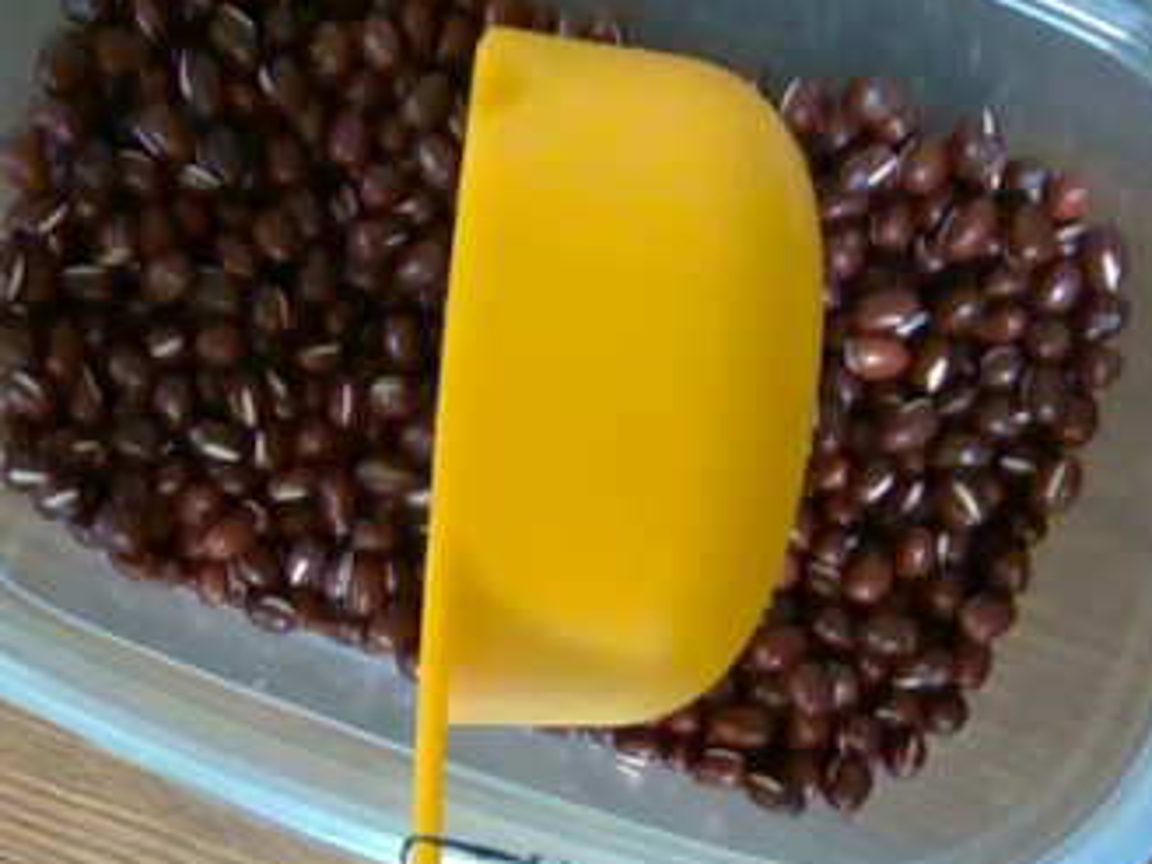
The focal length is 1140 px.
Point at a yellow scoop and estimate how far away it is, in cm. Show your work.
Location: (632, 355)
Edges: (438, 429), (804, 457)
Apparent size = sqrt((804 - 438)**2 + (457 - 429)**2) = 367 px
Actual size ~ 3.4 cm
Depth = focal length * actual size / apparent size = 1140 * 3.4 / 367 = 10.6 cm
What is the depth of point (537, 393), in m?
0.098
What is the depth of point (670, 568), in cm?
9.9
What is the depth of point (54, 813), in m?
0.195
